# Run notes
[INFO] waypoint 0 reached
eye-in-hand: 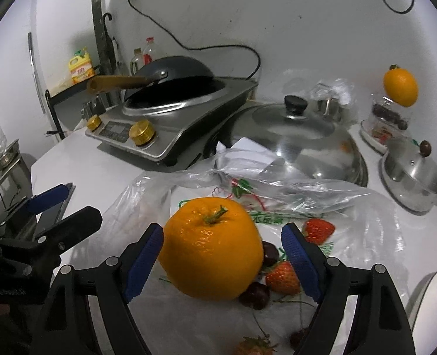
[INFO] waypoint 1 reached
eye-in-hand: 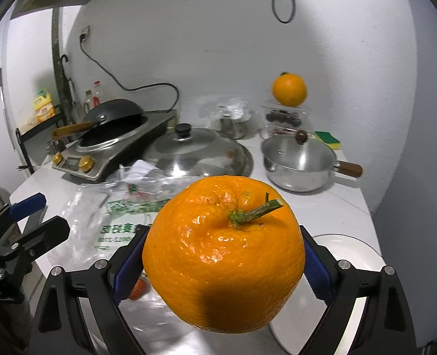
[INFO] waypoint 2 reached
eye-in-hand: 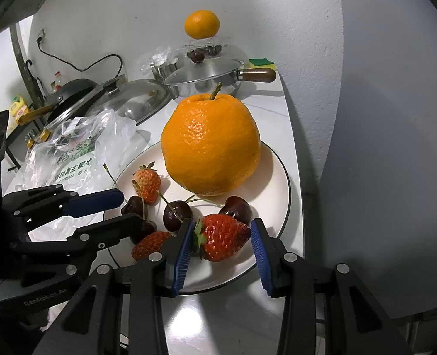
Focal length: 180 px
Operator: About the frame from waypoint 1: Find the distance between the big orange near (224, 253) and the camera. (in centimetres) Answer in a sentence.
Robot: The big orange near (224, 253) sits 5.9 centimeters from the camera.
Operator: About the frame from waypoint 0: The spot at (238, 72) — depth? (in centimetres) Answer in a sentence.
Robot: Seen from the camera, the spot at (238, 72) lies at a depth of 54.2 centimeters.
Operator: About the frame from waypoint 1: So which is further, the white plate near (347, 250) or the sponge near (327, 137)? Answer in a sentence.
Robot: Between the white plate near (347, 250) and the sponge near (327, 137), the object deeper in the scene is the sponge.
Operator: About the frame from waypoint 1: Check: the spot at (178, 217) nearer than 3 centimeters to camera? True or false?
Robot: False
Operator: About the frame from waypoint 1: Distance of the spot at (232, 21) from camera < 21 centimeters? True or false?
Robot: False
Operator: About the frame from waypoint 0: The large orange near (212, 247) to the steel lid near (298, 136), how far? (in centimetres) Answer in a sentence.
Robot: Going straight from the large orange near (212, 247) to the steel lid near (298, 136) covers 21.7 centimeters.
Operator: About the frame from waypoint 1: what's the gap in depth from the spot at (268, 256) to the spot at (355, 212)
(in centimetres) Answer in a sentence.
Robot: The camera's distance to the spot at (355, 212) is greater than its distance to the spot at (268, 256) by 21.5 centimeters.
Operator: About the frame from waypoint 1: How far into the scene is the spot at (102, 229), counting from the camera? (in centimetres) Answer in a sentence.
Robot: Seen from the camera, the spot at (102, 229) lies at a depth of 29.4 centimeters.
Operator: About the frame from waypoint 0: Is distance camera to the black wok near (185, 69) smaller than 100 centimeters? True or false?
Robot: True
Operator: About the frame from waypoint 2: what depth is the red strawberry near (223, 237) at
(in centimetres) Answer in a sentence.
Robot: Measured from the camera, the red strawberry near (223, 237) is 10.3 centimeters away.
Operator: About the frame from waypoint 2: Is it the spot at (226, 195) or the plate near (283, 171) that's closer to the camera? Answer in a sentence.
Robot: For the spot at (226, 195) versus the plate near (283, 171), closer to the camera is the plate near (283, 171).
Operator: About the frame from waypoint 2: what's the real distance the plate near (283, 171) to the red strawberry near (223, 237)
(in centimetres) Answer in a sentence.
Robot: Between the plate near (283, 171) and the red strawberry near (223, 237), the distance is 8.6 centimeters.
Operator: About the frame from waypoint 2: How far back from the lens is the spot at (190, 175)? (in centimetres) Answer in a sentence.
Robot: The z-distance from the camera to the spot at (190, 175) is 13.8 centimeters.
